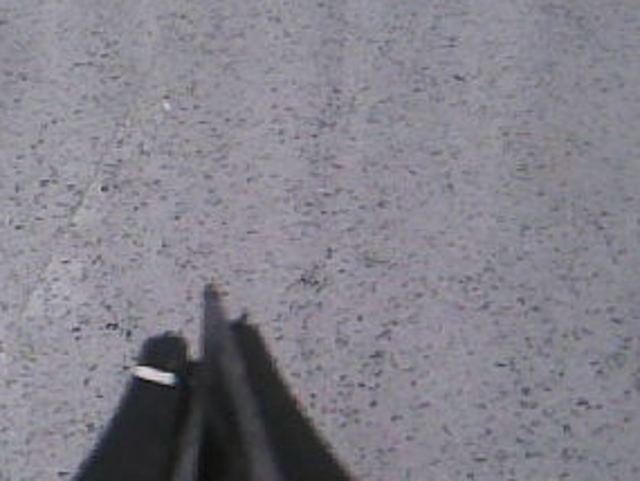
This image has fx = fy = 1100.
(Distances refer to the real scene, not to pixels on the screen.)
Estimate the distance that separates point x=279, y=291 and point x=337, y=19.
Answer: I'd say 17.1 centimeters.
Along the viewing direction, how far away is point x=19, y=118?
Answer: I'd estimate 41.4 centimeters.
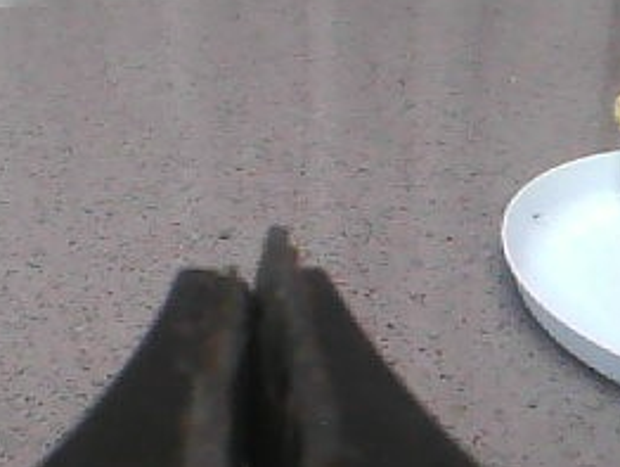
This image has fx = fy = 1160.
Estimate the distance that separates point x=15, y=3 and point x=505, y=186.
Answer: I'd say 40.2 centimeters.
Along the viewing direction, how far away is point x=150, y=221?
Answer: I'd estimate 52.6 centimeters.
